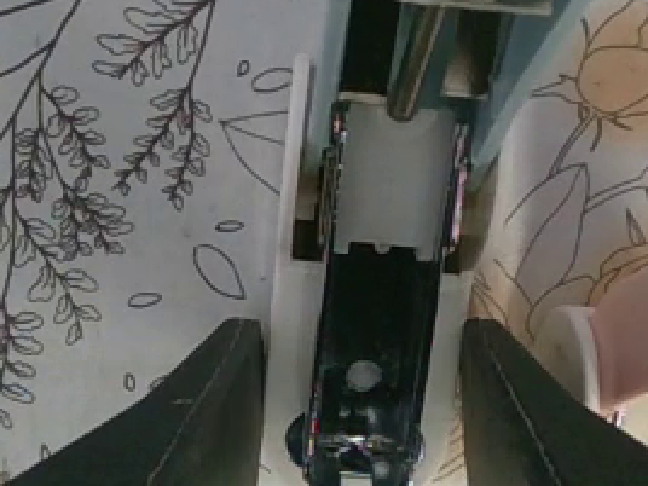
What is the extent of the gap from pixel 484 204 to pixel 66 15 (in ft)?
0.20

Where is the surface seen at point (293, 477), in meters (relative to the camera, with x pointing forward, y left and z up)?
(0.159, 0.004, -0.035)

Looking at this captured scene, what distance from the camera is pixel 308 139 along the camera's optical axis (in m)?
0.12

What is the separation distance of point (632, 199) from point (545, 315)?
22 millimetres

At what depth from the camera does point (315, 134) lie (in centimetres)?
12.1

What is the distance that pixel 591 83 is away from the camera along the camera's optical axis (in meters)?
0.15

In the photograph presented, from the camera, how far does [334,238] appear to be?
0.13 meters

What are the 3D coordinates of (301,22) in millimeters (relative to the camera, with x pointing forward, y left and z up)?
(143, 3, 30)

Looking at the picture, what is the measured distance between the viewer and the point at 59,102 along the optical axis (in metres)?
0.14

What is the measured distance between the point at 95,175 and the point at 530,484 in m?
0.08

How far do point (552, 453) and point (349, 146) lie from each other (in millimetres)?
47

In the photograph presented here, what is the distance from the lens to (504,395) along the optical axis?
0.11 m

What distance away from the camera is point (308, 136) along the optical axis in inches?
4.80

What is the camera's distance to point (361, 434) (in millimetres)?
143

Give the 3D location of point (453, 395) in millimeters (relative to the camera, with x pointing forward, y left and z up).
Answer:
(149, -19, -22)

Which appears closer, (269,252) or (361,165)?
(361,165)

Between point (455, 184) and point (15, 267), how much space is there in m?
0.06

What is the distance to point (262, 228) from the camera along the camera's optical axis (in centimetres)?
15.0

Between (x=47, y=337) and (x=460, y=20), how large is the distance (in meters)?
0.08
